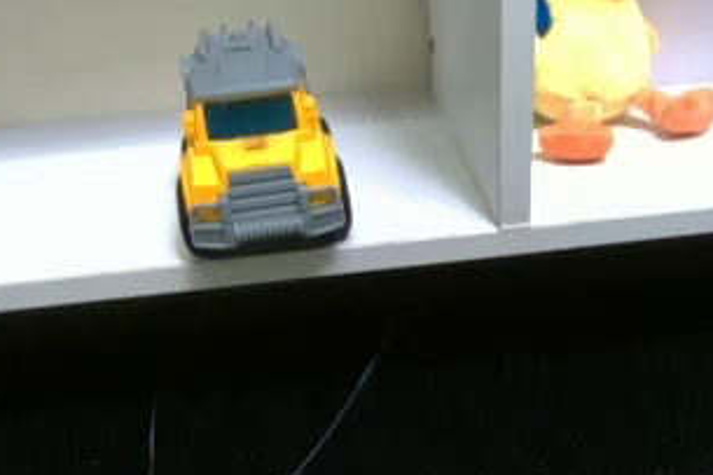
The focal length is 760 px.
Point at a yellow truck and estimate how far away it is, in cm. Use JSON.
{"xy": [260, 146], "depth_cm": 27.2}
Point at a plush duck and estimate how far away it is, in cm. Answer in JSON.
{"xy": [594, 19], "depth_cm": 34.5}
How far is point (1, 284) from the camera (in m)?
0.29
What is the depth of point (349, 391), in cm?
37.7
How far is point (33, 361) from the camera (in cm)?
41.4
